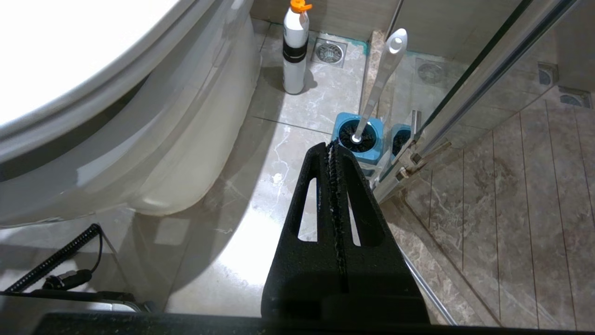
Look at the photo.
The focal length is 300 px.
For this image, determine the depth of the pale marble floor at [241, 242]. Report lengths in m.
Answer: 0.683 metres.
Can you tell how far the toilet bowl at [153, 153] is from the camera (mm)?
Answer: 401 millimetres.
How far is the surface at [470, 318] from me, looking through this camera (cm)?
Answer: 59.5 centimetres.
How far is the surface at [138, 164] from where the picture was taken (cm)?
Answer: 38.3 centimetres.
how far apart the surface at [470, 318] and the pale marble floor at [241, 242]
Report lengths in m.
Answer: 0.498 metres.
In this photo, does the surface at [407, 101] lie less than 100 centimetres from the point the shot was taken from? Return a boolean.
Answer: True
